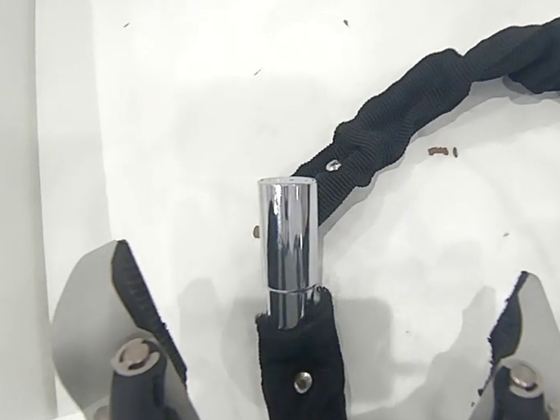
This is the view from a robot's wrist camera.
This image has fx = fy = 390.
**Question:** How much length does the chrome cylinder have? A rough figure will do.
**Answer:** 5 centimetres

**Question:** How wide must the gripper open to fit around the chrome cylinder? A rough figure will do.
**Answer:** 2 centimetres

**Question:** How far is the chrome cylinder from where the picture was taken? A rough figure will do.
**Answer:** 12 centimetres

